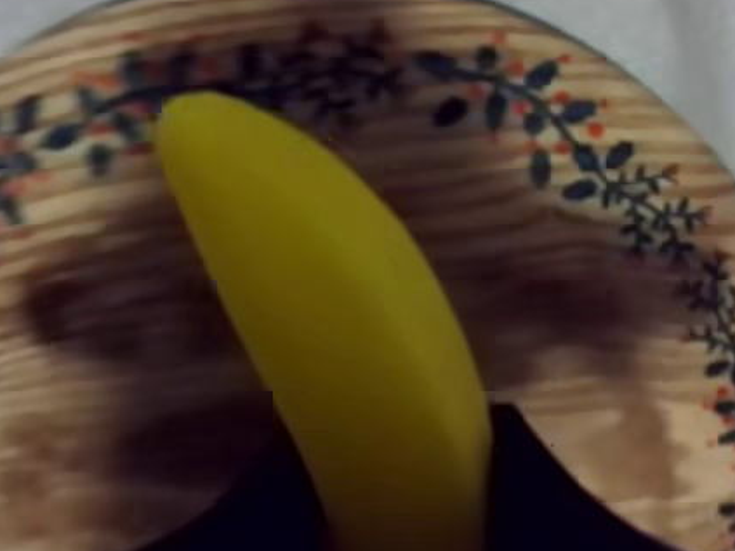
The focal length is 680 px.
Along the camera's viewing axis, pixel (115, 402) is 16 cm out.
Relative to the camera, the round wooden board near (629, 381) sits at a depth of 16 cm.
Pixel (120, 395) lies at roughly 16 cm from the camera.
